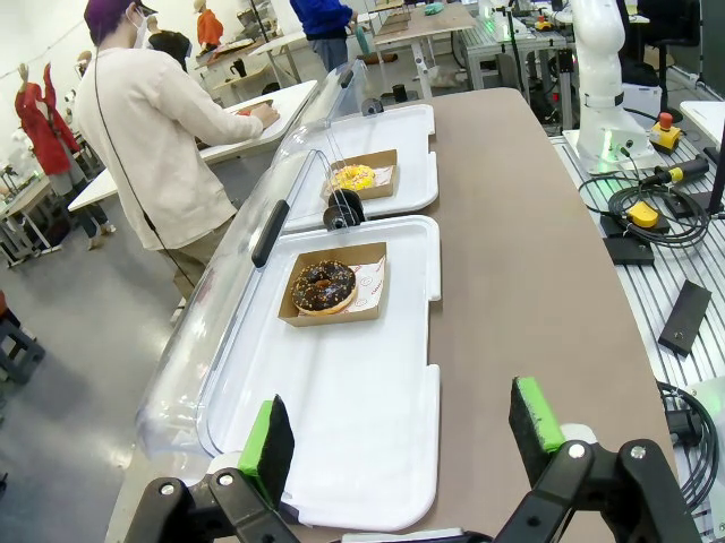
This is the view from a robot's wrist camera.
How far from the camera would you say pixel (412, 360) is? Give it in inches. about 18.4 in
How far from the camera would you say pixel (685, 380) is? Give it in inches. about 18.2 in
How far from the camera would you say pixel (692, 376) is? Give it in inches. about 18.1 in
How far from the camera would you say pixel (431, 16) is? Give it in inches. about 97.2 in
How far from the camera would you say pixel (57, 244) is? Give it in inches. about 135.4 in
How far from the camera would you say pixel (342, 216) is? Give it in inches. about 24.9 in
